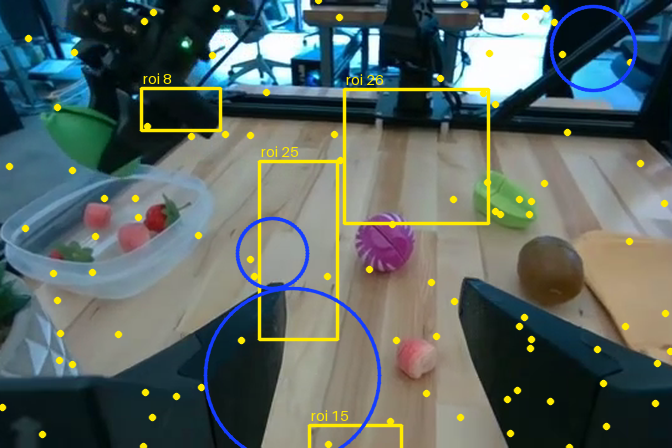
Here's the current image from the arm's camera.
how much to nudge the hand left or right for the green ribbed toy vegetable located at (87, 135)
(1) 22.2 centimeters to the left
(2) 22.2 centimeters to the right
(1)

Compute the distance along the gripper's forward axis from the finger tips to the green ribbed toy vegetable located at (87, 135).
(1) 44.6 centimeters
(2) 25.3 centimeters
(2)

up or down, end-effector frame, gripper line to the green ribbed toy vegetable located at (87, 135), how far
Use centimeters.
1.3 centimeters up.

